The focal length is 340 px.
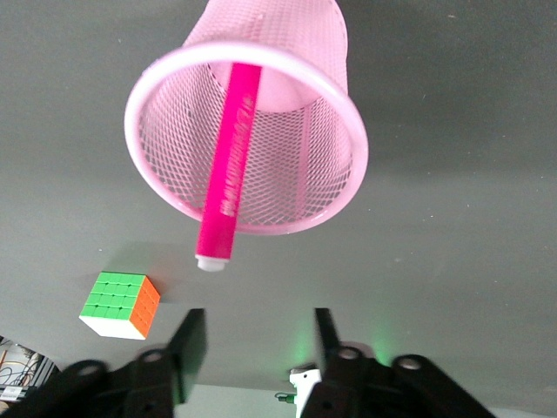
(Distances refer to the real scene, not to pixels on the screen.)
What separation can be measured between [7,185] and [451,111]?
37.3 cm

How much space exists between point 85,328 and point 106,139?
1.579 feet

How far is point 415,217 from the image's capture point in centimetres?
28.7

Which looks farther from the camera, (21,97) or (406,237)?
(406,237)

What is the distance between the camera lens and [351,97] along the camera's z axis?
20.9 cm

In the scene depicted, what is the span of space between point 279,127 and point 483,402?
806 millimetres

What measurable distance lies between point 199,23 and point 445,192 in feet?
0.701

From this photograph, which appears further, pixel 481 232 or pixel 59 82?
pixel 481 232

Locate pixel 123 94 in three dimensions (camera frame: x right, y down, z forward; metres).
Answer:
(-0.105, -0.079, 0.223)

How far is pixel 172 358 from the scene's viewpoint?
0.118m

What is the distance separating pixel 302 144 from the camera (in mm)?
189

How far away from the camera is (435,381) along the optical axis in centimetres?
9.9

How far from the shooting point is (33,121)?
247 mm

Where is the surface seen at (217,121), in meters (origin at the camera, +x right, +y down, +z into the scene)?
(-0.036, -0.051, 0.189)

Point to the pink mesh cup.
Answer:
(335, 186)

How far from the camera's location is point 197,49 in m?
0.099

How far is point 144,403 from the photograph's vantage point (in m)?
0.085

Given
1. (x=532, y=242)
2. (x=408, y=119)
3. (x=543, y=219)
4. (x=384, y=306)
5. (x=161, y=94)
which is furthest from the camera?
(x=384, y=306)
